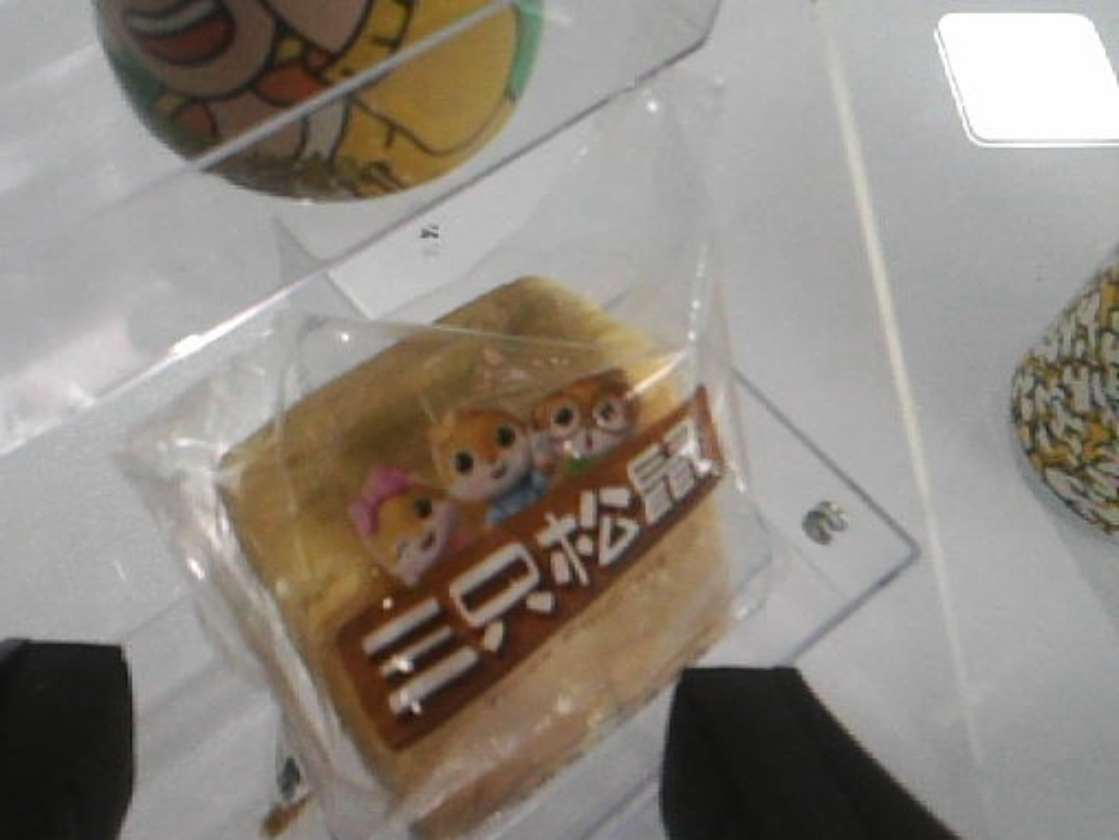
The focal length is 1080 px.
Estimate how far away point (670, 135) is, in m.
0.427
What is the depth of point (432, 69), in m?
0.141
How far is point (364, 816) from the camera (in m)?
0.167
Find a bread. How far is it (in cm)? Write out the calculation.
Location: (329, 490)
Edge pixels: (308, 667), (705, 401)
Size in pixels = √((705 − 308)² + (667 − 401)²) = 478 px
Real size ≈ 7.3 cm
Depth = focal length × real size ÷ size in pixels = 1080 × 7.3 ÷ 478 = 16.5 cm
